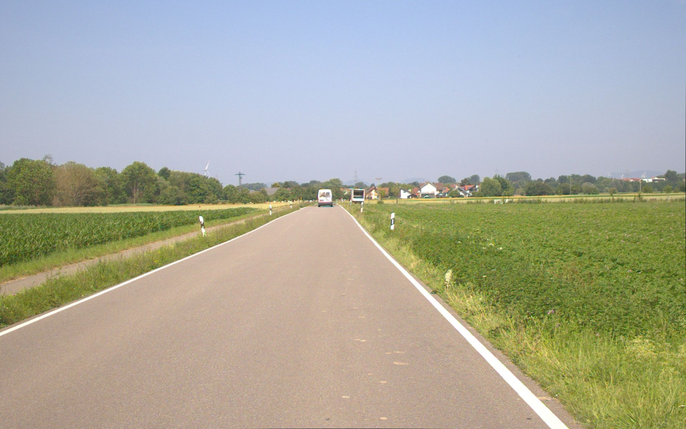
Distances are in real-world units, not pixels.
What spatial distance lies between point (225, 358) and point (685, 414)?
5031mm

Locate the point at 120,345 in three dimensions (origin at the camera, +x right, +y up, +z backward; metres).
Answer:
(-2.37, -1.45, -13.19)

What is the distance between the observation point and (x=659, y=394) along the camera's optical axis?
823cm

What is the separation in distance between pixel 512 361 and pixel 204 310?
21.8 ft

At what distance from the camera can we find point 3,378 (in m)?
11.1

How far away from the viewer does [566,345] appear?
1117 cm

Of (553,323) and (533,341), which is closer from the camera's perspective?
(533,341)

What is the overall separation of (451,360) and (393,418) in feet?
9.60

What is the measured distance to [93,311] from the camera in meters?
17.6

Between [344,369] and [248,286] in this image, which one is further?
[248,286]

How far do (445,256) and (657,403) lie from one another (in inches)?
683

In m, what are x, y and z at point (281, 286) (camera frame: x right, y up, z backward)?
(-1.02, -1.29, -20.96)

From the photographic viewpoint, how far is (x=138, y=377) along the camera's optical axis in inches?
417

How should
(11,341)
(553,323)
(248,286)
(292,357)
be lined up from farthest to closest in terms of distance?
(248,286) → (11,341) → (553,323) → (292,357)

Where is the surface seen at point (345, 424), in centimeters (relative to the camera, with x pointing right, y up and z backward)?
(3, -143, -825)

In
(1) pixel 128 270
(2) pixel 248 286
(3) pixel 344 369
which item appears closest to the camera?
(3) pixel 344 369

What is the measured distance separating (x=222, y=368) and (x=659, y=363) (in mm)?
3830

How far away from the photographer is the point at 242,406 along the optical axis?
29.3 ft

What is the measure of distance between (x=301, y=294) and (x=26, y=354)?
22.9 feet

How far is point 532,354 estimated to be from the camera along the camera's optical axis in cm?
1132

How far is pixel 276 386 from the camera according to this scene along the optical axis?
9.75 metres

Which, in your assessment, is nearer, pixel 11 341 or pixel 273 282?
pixel 11 341

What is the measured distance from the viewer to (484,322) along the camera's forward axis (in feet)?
47.8
